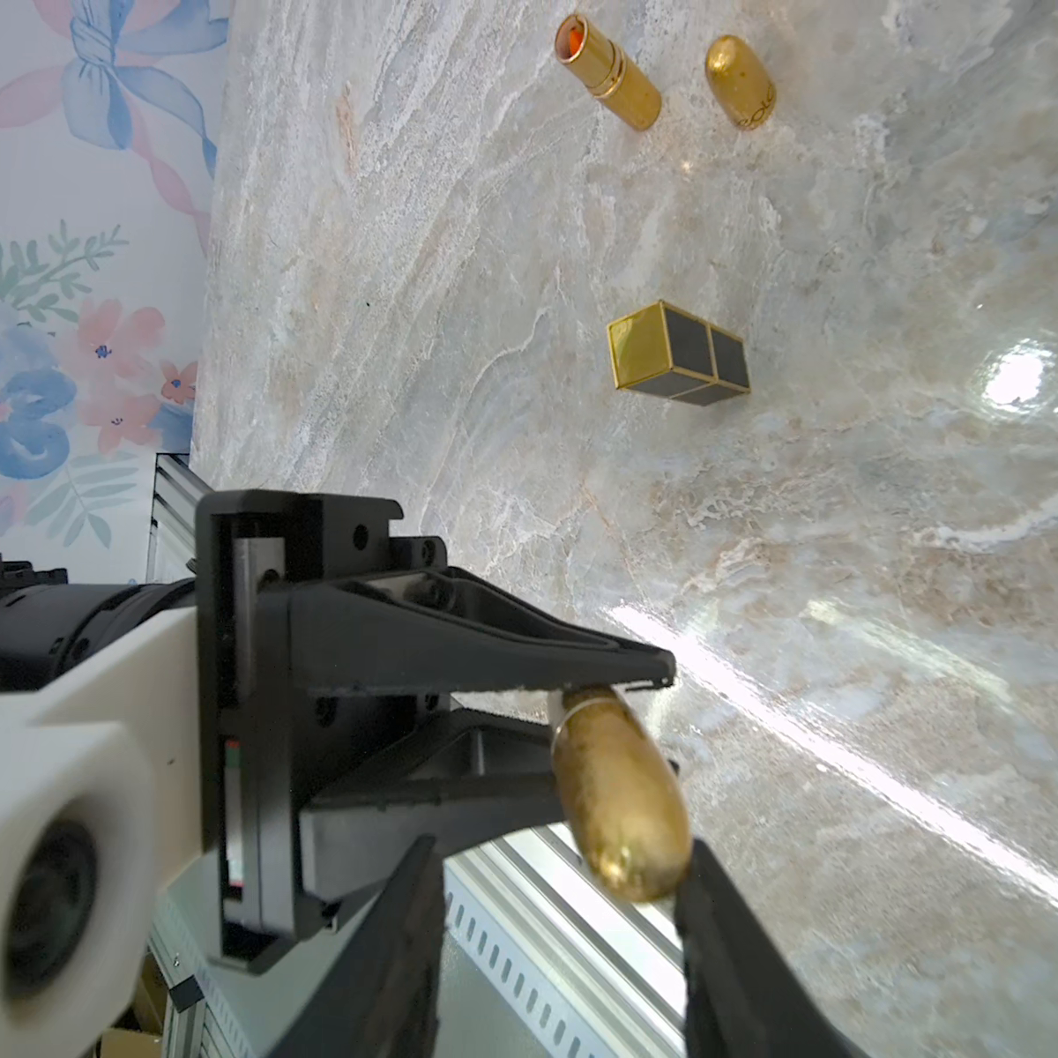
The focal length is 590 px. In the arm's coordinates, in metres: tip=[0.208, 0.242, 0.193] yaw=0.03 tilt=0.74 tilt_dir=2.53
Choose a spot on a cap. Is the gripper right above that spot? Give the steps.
Cap: pixel (619, 796)
Spot straight below the gripper: (836, 647)
Offset right in the picture ~ 0.008 m (measured in the arm's xy plane; from this camera angle, the point appears left of the landing spot)
Offset up in the picture ~ 0.013 m (measured in the arm's xy plane; from this camera angle, the point appears below the landing spot)
Picture right, in the arm's axes = (cos(yaw), sin(yaw)) = (cos(0.03), sin(0.03)) = (1.000, 0.030)
Picture up, in the arm's axes = (-sin(yaw), cos(yaw)) = (-0.030, 1.000)
Move = offset right * picture right + offset up * picture up = 0.008 * (1.000, 0.030) + 0.013 * (-0.030, 1.000) = (0.008, 0.013) m
New position = tip + move = (0.208, 0.242) + (0.008, 0.013) = (0.216, 0.255) m
Distance to move = sqrt(0.008**2 + 0.013**2) = 0.015 m
Lined up (within 0.02 m)? 0.015 < 0.02, so yes
